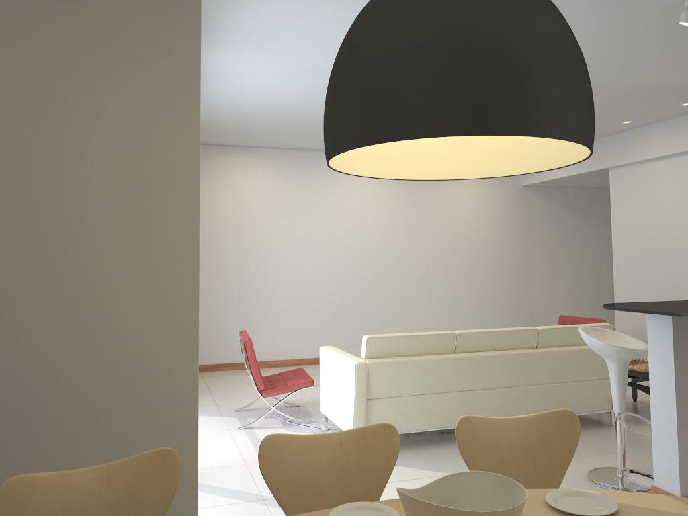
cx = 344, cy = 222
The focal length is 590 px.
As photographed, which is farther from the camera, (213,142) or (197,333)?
(213,142)

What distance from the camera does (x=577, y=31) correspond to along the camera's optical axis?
4459mm

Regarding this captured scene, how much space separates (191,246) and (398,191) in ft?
22.7

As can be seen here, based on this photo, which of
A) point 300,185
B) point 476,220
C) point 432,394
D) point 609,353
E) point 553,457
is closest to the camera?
point 553,457

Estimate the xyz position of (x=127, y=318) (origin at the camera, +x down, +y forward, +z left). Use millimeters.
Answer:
(408, 2550, 926)

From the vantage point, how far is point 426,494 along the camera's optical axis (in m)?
1.39

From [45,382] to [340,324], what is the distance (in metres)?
6.64

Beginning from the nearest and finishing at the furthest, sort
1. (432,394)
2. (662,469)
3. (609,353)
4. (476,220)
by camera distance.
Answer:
1. (662,469)
2. (609,353)
3. (432,394)
4. (476,220)

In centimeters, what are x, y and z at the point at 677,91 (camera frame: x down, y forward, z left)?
(-134, 607, -340)

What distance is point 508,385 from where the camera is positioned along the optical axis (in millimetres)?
4911

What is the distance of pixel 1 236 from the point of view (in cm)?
242

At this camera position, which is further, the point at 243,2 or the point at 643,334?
the point at 643,334

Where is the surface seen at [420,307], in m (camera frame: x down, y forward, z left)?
(1.33, 9.34, -1.20)

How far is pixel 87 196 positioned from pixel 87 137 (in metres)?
0.25

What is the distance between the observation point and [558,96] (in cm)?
110

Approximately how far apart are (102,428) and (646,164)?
7.30m

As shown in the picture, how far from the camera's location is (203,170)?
8.43 m

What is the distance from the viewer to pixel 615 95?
617 centimetres

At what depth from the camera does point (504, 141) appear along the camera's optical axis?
5.22ft

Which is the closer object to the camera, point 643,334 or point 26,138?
point 26,138

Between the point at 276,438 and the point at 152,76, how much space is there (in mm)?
1641

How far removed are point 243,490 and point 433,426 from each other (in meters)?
1.62

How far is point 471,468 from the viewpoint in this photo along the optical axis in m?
2.21
